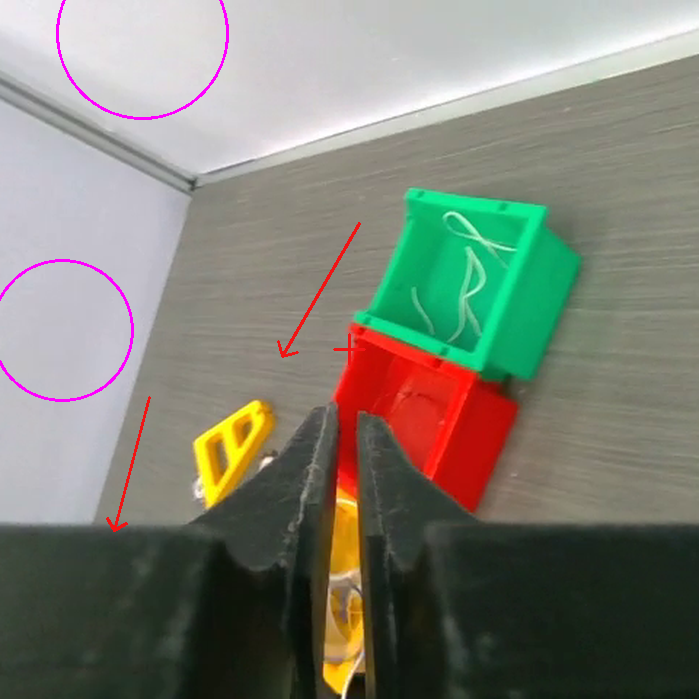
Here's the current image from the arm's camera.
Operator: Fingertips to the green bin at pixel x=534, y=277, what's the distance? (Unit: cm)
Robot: 33.0
